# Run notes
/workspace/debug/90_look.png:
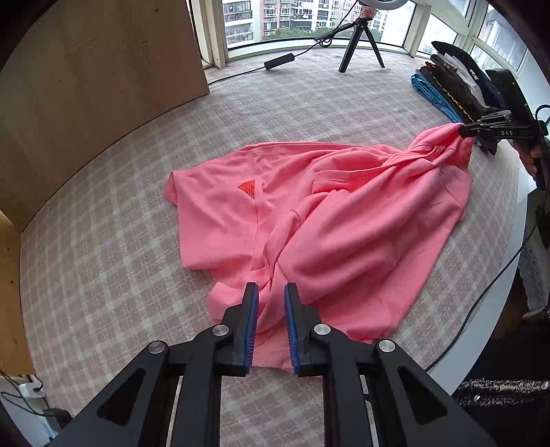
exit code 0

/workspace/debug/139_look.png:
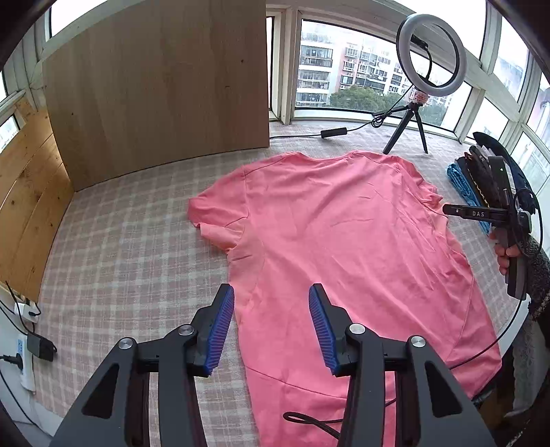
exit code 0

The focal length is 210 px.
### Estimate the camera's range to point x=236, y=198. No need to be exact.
14 inches

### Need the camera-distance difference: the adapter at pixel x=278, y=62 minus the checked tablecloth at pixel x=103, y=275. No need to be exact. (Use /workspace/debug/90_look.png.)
6 inches

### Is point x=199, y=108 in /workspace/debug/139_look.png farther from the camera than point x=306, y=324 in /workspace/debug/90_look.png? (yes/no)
yes

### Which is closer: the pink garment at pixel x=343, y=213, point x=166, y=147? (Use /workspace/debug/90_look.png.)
the pink garment at pixel x=343, y=213

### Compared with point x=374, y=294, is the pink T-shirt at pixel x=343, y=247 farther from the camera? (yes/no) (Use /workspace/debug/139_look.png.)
yes

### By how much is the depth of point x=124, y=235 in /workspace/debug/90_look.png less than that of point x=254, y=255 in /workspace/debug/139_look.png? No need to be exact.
4 inches

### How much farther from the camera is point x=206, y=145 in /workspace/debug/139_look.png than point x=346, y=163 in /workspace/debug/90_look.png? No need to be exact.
8 inches

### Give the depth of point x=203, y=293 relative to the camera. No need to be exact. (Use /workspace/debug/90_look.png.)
7 inches

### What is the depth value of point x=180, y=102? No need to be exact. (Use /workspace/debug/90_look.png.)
12 inches

